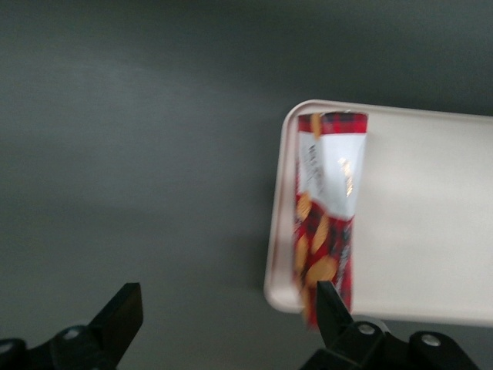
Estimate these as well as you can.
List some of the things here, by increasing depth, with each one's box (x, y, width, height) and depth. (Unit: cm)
- red snack packet: [294, 113, 73, 215], 25.1 cm
- white plastic tray: [264, 100, 229, 225], 38.9 cm

